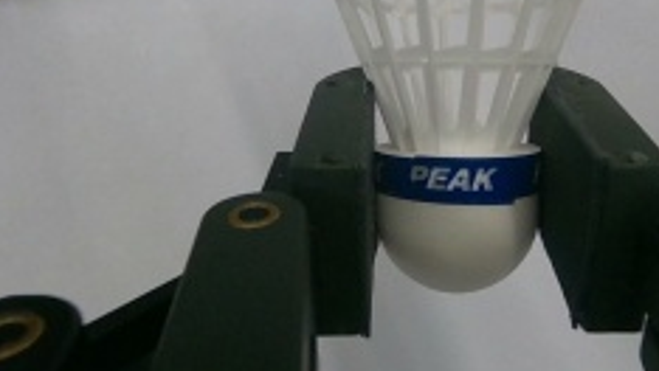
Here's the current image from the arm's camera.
Which one is closer up, the spot at pixel 119,172 or the spot at pixel 350,164?
Answer:
spot at pixel 350,164
Give the pixel coordinates of a plastic shuttlecock.
Answer:
460,18
distance from camera to the spot at pixel 421,206 (meters)? Leave out the unit.
Answer:
0.092
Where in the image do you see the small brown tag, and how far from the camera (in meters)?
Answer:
not in the image
